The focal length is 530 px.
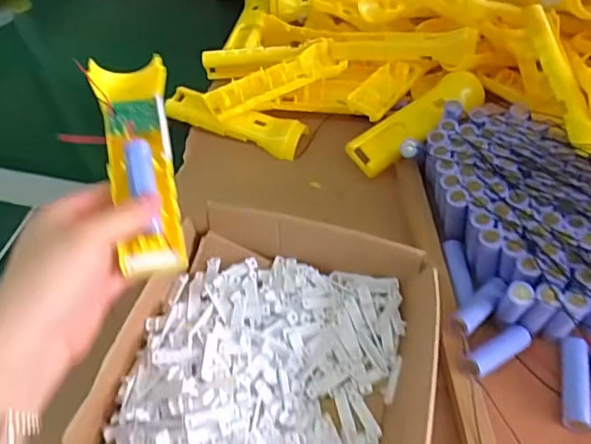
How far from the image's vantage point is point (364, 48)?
61.3 centimetres

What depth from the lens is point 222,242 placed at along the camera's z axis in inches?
18.27

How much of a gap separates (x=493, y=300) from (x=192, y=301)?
0.241 metres

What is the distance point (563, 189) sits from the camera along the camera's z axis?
43.1 cm

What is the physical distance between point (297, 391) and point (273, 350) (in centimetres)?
3.6

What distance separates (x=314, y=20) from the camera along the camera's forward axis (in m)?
0.698

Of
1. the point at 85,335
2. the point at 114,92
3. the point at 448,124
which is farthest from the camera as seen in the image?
the point at 448,124

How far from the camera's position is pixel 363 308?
0.431 meters

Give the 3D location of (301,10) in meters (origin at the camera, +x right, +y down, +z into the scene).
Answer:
(0.008, -0.280, 0.704)

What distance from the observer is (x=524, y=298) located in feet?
1.240

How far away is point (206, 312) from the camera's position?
1.407 feet

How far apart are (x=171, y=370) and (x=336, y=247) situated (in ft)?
0.533

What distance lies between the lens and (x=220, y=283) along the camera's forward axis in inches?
17.53

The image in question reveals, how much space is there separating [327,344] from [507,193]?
0.191 m

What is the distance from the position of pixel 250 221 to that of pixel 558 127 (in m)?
0.288

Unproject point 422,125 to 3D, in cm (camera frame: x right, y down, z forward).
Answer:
(12.4, -9.4, 51.9)

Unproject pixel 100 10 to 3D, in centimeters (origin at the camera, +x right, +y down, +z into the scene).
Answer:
(-52.8, -57.0, 143.7)

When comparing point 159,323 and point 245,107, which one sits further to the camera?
point 245,107

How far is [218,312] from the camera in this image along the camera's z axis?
429mm

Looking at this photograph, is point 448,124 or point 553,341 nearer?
point 553,341

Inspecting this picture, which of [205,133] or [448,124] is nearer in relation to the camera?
[448,124]

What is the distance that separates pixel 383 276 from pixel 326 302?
0.052 m

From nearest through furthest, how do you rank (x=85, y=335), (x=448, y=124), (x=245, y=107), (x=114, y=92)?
(x=85, y=335) < (x=114, y=92) < (x=448, y=124) < (x=245, y=107)
